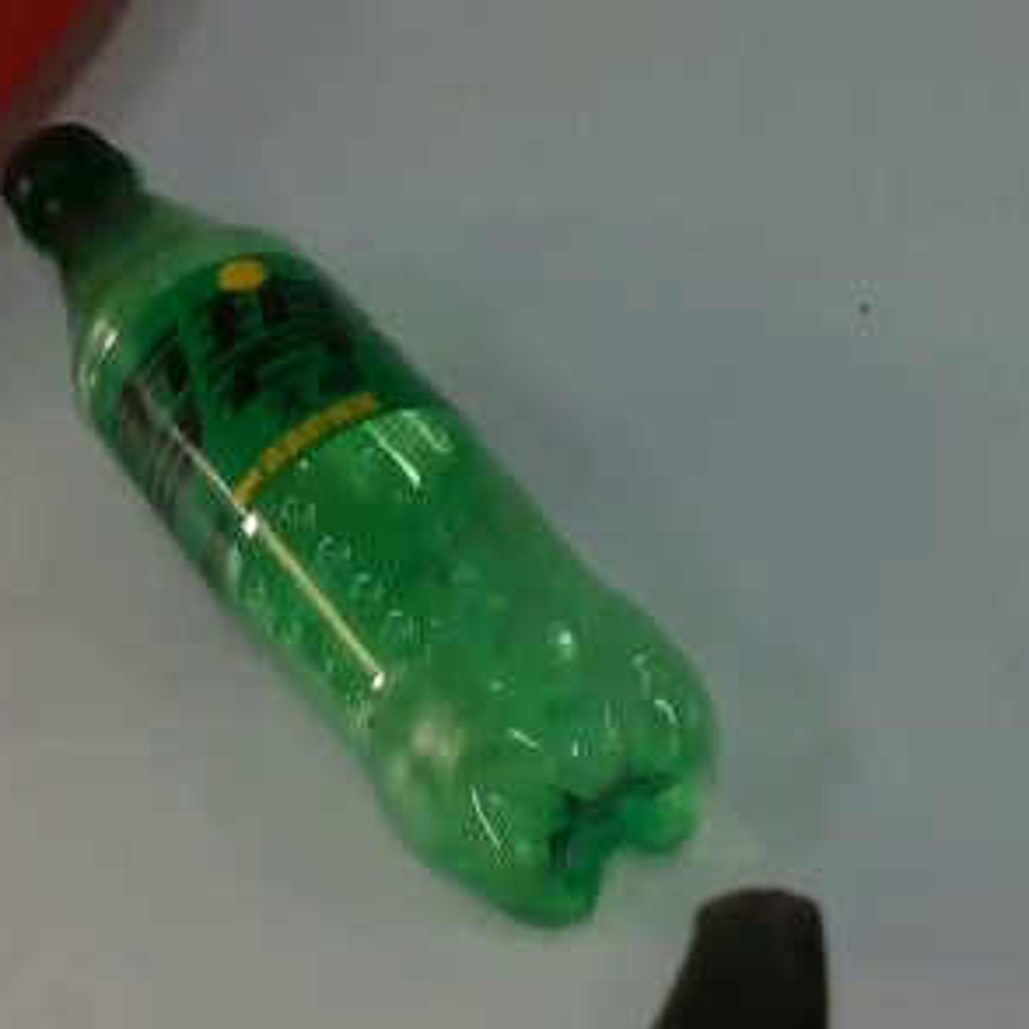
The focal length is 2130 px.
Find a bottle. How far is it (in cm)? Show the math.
Position in the image: (365, 568)
Opposite edges: (231, 609), (450, 403)
Span in the image = sqrt((450 - 231)^2 + (609 - 403)^2) = 301 px
Actual span ≈ 6.2 cm
Distance = focal length * actual span / span in the image = 2130 * 6.2 / 301 = 43.9 cm
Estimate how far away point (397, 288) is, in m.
0.542
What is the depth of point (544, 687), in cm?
41.2
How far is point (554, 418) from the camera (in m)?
0.512
